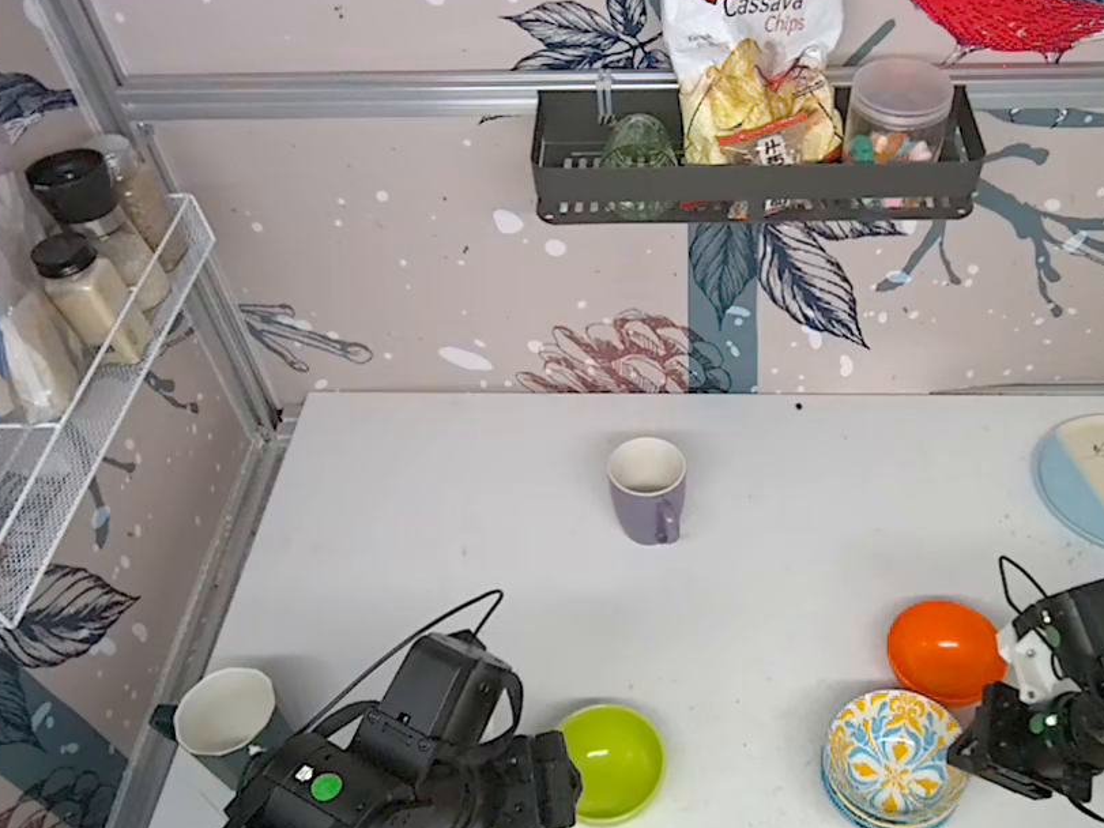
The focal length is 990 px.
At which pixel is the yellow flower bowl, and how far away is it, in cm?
(888, 824), 81.7 cm
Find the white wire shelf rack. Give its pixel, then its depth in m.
(10, 473), 0.757 m
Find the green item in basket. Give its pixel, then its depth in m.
(625, 149), 0.934 m
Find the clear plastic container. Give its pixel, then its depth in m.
(900, 104), 0.830 m
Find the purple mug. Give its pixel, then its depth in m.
(647, 489), 1.023 m
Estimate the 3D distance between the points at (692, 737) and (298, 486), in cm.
58.1
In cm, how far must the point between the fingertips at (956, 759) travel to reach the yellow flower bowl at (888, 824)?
8.1
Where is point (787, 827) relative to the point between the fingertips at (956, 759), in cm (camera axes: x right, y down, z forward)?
-13.7, 7.7, 5.5
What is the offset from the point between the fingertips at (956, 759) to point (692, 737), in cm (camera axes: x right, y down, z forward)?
-22.3, 0.9, 10.9
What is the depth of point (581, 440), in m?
1.23
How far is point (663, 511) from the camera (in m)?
1.02
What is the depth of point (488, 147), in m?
1.03
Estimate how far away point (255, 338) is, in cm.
119.6
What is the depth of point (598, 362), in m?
1.24
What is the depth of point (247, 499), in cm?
120.2
